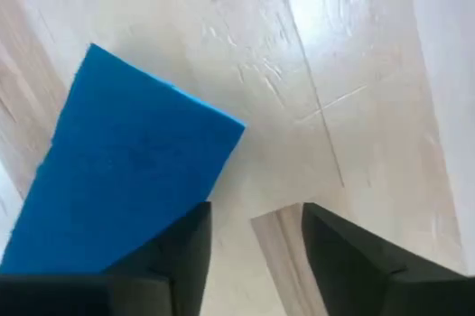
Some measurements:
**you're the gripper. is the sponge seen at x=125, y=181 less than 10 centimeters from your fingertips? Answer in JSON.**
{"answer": true}

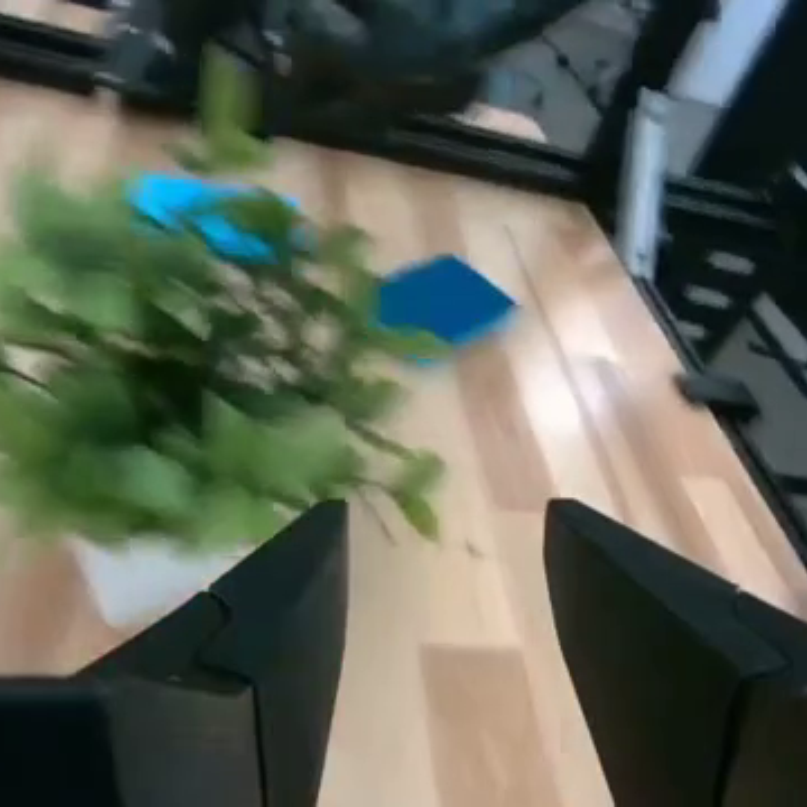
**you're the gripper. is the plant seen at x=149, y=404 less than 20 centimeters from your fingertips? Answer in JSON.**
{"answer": true}

